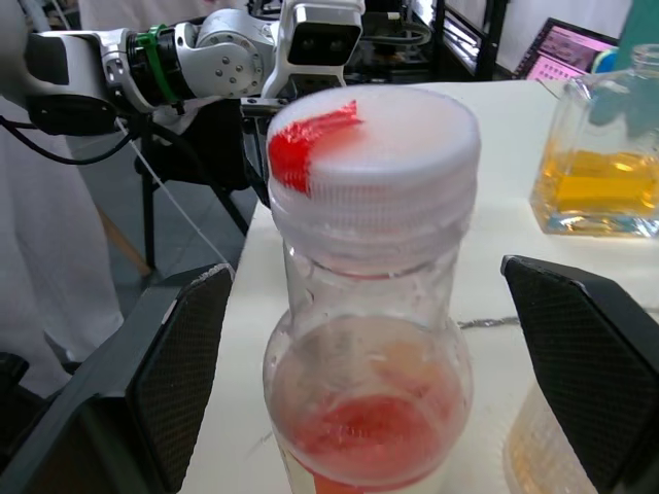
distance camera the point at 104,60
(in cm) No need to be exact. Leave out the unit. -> 32
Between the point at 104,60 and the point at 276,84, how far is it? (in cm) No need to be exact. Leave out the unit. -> 15
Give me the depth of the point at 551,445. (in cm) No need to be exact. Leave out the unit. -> 17
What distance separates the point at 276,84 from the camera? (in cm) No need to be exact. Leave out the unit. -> 29
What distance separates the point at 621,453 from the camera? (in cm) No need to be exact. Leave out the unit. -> 6
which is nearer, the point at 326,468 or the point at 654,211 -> point at 326,468
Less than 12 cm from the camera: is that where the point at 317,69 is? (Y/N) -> N.
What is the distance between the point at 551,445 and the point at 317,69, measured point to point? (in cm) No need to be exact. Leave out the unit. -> 26
